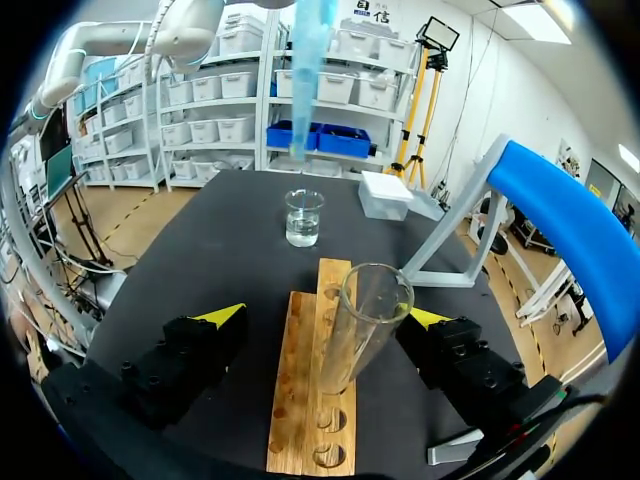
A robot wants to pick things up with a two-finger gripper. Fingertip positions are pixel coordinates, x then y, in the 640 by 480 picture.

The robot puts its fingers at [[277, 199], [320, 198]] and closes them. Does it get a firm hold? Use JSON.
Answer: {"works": false, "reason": "misses"}

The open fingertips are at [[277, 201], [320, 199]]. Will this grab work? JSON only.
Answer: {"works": false, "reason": "slips"}

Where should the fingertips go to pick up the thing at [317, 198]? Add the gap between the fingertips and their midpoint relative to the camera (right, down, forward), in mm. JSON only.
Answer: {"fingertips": [[278, 212], [328, 216]], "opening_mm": 85, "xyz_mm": [-36, -33, 359]}

